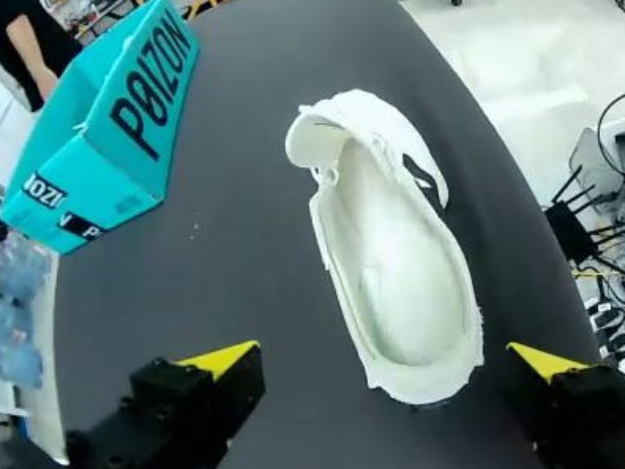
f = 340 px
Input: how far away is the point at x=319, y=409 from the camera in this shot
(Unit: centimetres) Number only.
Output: 25.5
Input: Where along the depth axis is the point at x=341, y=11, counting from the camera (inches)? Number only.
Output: 19.4
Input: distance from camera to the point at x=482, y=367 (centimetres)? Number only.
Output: 22.3
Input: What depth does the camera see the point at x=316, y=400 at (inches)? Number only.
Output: 10.2
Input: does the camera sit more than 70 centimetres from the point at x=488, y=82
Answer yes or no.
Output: yes
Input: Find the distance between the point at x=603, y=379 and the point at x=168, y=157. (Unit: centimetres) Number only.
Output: 50.3
